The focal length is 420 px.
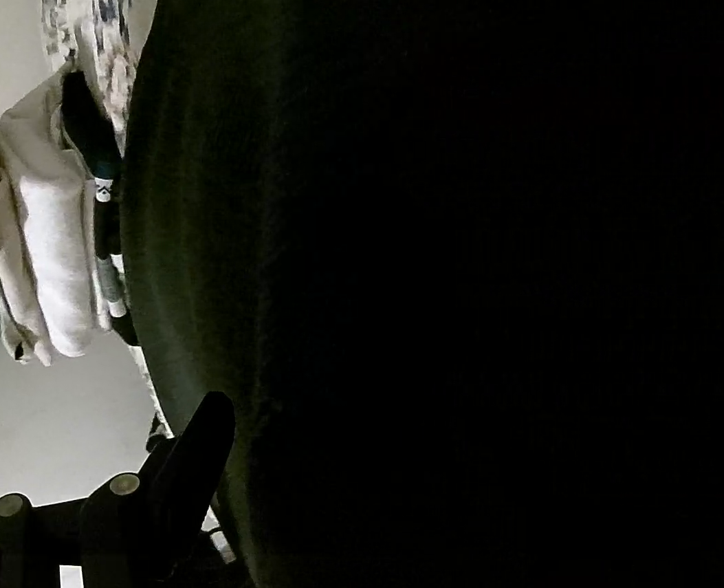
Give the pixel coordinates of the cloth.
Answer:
(519, 270)

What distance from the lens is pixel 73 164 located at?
307mm

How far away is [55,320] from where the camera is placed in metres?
0.396

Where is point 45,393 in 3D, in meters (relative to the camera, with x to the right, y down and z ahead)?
(-1.647, 0.523, 1.791)

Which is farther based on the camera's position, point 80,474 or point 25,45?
point 80,474

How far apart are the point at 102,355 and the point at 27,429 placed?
613 millimetres

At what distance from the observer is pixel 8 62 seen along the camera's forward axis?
937mm

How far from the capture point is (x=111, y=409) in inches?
74.48

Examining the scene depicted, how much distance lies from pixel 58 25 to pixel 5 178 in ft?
1.127

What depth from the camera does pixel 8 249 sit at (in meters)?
0.319

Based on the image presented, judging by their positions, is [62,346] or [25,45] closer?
[62,346]

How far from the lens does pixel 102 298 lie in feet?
1.399

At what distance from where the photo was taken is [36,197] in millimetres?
290

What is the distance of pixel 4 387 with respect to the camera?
169.6 cm

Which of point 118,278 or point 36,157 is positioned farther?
point 118,278

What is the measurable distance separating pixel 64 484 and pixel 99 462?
0.735 feet

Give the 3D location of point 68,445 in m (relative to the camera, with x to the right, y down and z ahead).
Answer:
(-1.431, 0.752, 1.687)

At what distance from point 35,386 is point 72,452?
1.429 ft
